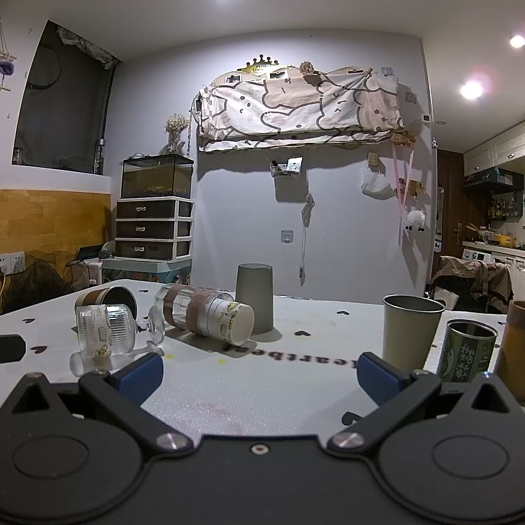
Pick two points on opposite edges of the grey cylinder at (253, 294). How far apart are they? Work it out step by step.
Physical size ≈ 12.2 cm
Edge pixels: (253, 263), (255, 334)
Size in pixels = √((255 − 253)² + (334 − 263)²) = 71 px
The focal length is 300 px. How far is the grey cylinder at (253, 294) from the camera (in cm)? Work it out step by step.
Distance from the camera = focal length × physical size / size in pixels = 300 × 12.2 / 71 = 51.5 cm
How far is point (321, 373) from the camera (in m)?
0.385
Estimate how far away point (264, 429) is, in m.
0.267
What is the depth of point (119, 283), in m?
0.830
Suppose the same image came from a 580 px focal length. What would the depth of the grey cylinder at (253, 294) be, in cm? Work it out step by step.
Distance from the camera = focal length × physical size / size in pixels = 580 × 12.2 / 71 = 99.7 cm
